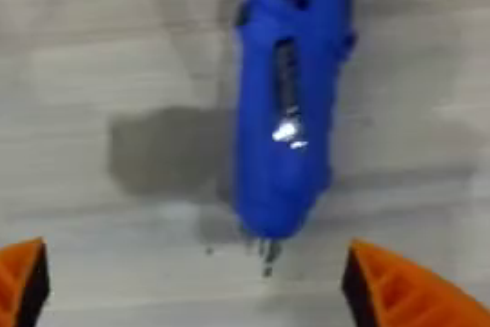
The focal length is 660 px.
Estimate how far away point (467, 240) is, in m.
0.36
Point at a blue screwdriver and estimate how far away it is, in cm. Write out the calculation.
Location: (293, 24)
Edge pixels: (240, 94), (334, 101)
Apparent size = √((334 - 240)² + (101 - 94)²) = 94 px
Real size ≈ 4.3 cm
Depth = focal length · real size / apparent size = 660 · 4.3 / 94 = 30.2 cm
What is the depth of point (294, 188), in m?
0.31
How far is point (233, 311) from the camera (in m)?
0.38
